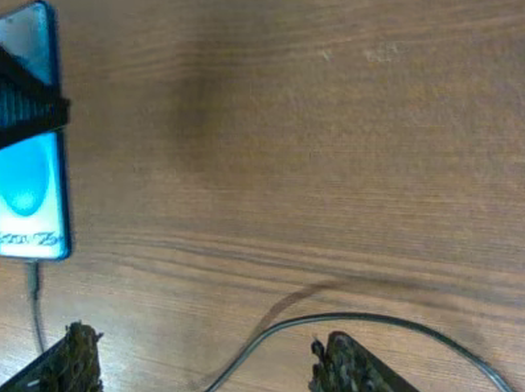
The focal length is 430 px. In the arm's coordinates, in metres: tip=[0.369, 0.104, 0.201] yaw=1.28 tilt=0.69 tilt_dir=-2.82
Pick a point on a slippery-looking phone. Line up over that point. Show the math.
Slippery-looking phone: at (25, 168)
Where the gripper would land: (354, 279)
Offset right in the image ≈ -0.180 m
Offset up in the image ≈ 0.070 m
Image right, in the arm's axes = (cos(yaw), sin(yaw)) = (cos(1.28), sin(1.28)) = (0.287, 0.958)
Image up, in the arm's axes = (-sin(yaw), cos(yaw)) = (-0.958, 0.287)
Move = offset right × image right + offset up × image up = -0.180 × (0.287, 0.958) + 0.070 × (-0.958, 0.287) = (-0.119, -0.152) m
New position = tip + move = (0.369, 0.104) + (-0.119, -0.152) = (0.250, -0.048) m
Distance to move = √((-0.119)² + (-0.152)²) = 0.193 m
Lined up to begin with (within 0.02 m)? 0.193 ≥ 0.02, so no
